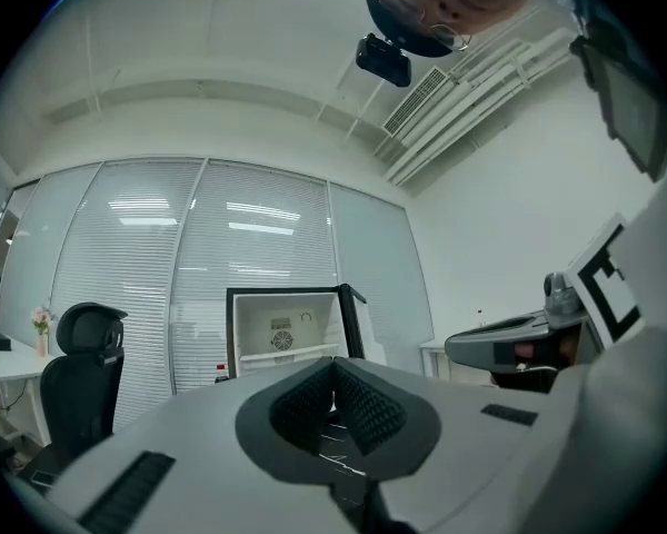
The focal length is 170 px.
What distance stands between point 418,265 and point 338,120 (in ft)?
7.152

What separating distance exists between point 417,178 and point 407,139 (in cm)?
64.4

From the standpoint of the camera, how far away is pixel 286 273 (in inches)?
43.15

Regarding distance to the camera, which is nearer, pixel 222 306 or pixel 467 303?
pixel 222 306

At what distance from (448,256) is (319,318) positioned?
1.569 m

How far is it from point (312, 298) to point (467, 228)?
5.673 feet

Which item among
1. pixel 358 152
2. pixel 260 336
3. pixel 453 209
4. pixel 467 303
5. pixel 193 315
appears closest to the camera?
pixel 260 336

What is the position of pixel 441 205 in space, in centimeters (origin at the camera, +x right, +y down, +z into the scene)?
(125.6, -72.7, 171.3)

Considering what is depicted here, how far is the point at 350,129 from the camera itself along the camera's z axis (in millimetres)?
1614

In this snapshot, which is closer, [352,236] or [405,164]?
[352,236]

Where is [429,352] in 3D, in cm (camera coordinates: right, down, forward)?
(93.2, 81.4, 138.7)

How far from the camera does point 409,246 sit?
1800mm

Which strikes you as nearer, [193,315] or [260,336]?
[260,336]

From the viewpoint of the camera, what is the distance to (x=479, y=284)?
4.203ft

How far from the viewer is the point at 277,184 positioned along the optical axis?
1.304m

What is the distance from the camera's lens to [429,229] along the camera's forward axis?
1.829m

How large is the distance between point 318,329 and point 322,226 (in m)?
0.870

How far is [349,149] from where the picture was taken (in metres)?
1.940

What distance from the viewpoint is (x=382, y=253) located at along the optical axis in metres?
1.562

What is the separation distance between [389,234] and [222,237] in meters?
1.503

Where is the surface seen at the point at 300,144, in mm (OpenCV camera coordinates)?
(-351, -1342, 1593)

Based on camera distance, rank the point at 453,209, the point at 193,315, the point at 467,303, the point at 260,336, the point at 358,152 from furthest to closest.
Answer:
the point at 358,152, the point at 453,209, the point at 467,303, the point at 193,315, the point at 260,336

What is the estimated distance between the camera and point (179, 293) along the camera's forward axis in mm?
758
